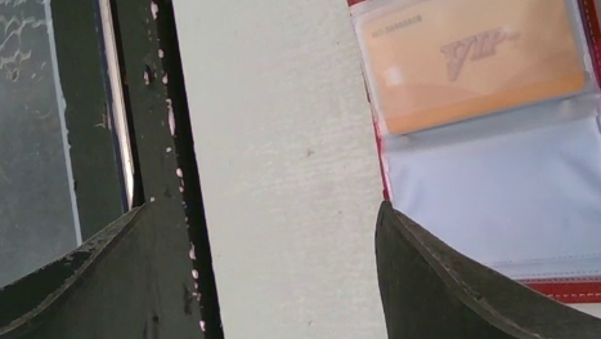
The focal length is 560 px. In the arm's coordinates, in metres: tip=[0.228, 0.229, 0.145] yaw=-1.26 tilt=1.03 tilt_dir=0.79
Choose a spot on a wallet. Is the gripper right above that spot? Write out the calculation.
Wallet: at (505, 163)
Spot straight below the gripper: (438, 187)
Error right in the image ~ 0.029 m
Error up in the image ~ 0.012 m
Image right, in the arm's axes = (cos(yaw), sin(yaw)) = (cos(-1.26), sin(-1.26)) = (0.306, -0.952)
Image up, in the arm's axes = (-sin(yaw), cos(yaw)) = (0.952, 0.306)
Move = error right * image right + error up * image up = 0.029 * (0.306, -0.952) + 0.012 * (0.952, 0.306) = (0.020, -0.024) m
Goal = tip + move = (0.228, 0.229) + (0.020, -0.024) = (0.248, 0.205) m
Distance to move = sqrt(0.020**2 + (-0.024)**2) = 0.031 m
Lined up (within 0.02 m)? 0.031 >= 0.02, so no
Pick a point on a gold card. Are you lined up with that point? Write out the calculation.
Gold card: at (475, 50)
Spot straight below the gripper: (438, 187)
Error right in the image ~ 0.018 m
Error up in the image ~ 0.059 m
Image right, in the arm's axes = (cos(yaw), sin(yaw)) = (cos(-1.26), sin(-1.26)) = (0.306, -0.952)
Image up, in the arm's axes = (-sin(yaw), cos(yaw)) = (0.952, 0.306)
Move = error right * image right + error up * image up = 0.018 * (0.306, -0.952) + 0.059 * (0.952, 0.306) = (0.062, 0.001) m
Goal = tip + move = (0.228, 0.229) + (0.062, 0.001) = (0.290, 0.230) m
Distance to move = sqrt(0.062**2 + 0.001**2) = 0.062 m
Lined up (within 0.02 m)? 0.062 >= 0.02, so no
